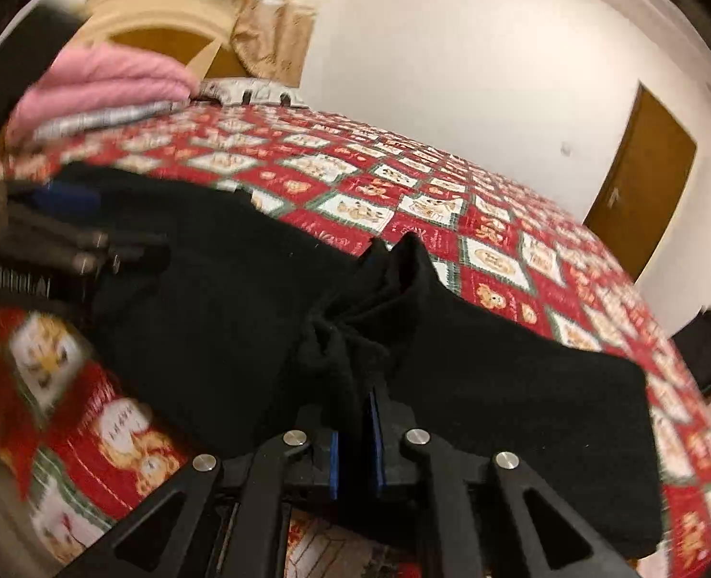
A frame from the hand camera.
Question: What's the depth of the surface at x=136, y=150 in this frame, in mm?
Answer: about 321 mm

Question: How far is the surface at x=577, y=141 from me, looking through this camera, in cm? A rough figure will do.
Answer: about 161 cm

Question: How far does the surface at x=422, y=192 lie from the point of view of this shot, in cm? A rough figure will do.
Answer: about 49 cm

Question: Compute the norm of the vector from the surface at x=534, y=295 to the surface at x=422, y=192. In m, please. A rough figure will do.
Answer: about 0.29 m

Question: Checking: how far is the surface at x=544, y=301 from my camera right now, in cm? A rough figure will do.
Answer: about 27 cm

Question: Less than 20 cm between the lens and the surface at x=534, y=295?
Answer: no

